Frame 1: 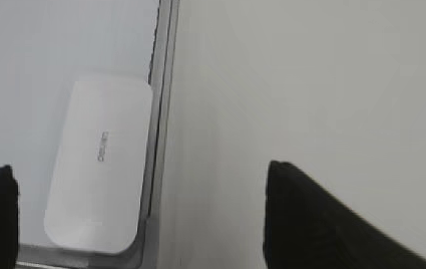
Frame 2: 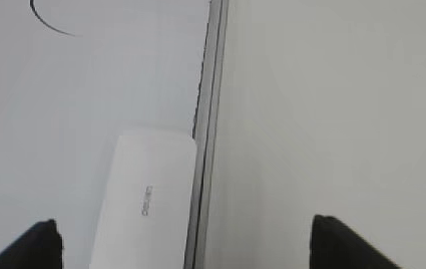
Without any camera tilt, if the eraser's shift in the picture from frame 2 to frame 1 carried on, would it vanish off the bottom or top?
top

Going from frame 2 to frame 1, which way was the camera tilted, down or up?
down

